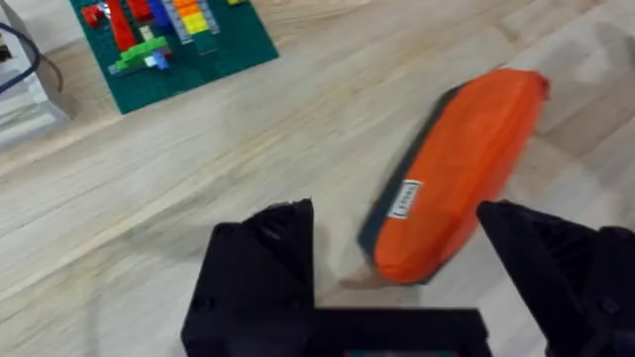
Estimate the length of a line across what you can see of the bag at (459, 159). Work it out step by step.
True size ~ 22.8 cm
Edge pixels: (384, 276), (518, 69)
Size in pixels = sqrt((518 - 384)**2 + (276 - 69)**2) = 247 px
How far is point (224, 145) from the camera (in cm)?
34.0
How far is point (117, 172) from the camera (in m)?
0.318
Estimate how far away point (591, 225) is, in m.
0.387
